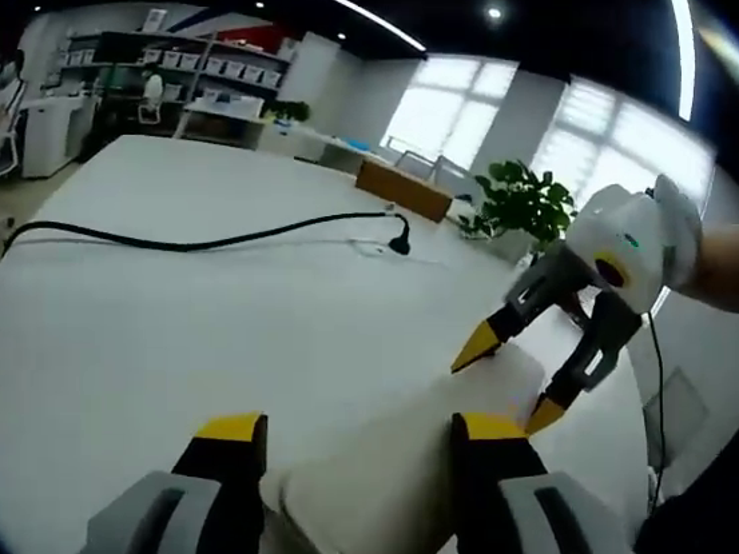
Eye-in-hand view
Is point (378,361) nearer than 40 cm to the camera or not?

Yes.

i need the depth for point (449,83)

296 cm.

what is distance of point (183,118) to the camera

212 cm.

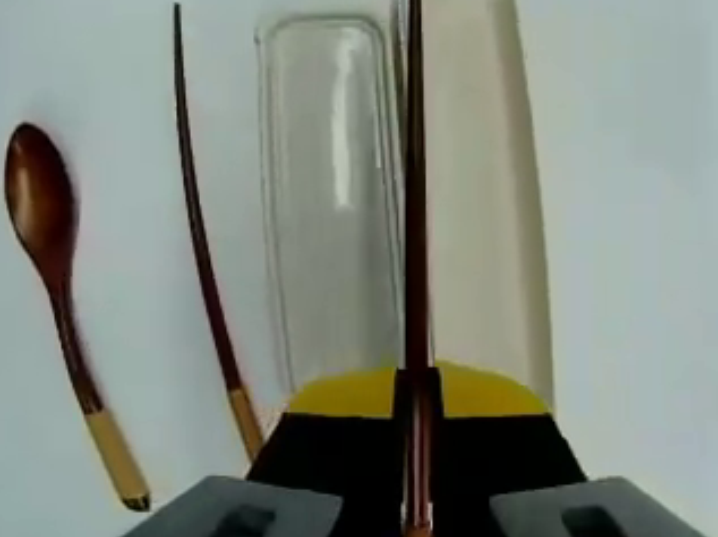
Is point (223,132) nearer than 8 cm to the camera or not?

No.

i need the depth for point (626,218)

21 cm.

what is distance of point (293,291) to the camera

20 cm.

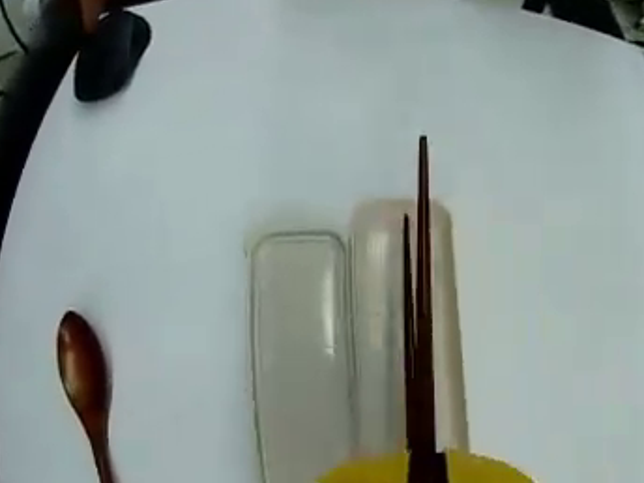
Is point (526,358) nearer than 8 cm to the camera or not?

No.

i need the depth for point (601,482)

16 cm.

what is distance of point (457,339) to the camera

18 cm.

